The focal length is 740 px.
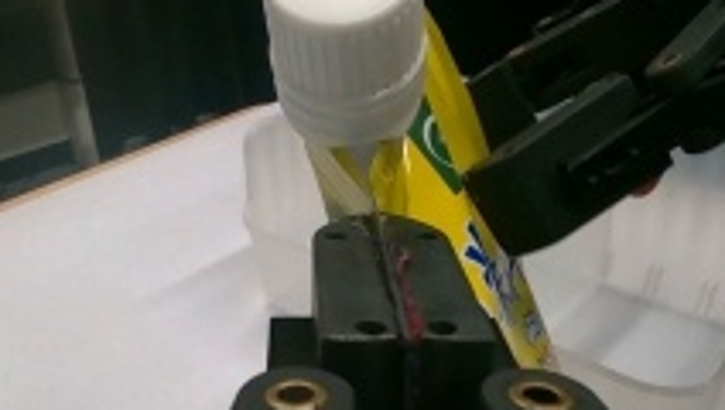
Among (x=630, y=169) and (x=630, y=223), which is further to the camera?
(x=630, y=223)

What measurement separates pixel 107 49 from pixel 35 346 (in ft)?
5.171

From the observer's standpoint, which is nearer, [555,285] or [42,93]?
[555,285]

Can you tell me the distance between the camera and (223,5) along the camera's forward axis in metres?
1.835

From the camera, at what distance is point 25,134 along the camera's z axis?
170.7 centimetres

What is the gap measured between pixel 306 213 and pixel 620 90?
25.1cm

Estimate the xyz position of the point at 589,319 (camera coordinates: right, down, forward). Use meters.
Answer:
(0.109, 0.056, 0.366)

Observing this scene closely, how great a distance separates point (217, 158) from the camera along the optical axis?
0.561 metres

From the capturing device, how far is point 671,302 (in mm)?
370

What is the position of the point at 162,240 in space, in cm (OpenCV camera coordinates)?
(-12.4, 2.2, 44.9)

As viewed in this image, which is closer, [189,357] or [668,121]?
[668,121]

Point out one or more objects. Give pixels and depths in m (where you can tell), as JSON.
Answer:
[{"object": "clear tub", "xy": [671, 288]}, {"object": "cap", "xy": [347, 15], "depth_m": 0.088}]

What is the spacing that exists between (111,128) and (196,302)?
5.199 feet

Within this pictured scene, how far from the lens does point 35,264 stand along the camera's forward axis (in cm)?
42.7

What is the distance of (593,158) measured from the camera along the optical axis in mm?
161

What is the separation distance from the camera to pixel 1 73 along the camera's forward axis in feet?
5.400

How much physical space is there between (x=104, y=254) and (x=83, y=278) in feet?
0.094

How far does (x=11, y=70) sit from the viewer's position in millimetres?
1661
